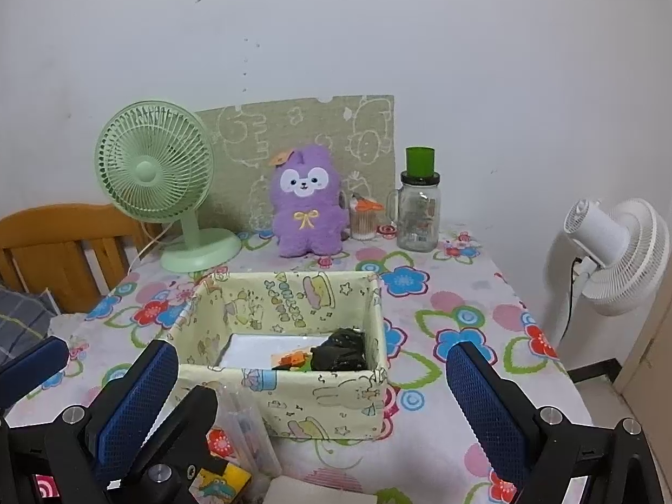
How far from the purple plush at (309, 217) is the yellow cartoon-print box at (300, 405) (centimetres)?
39.2 centimetres

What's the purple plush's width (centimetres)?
12.4 centimetres

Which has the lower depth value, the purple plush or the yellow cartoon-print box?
the yellow cartoon-print box

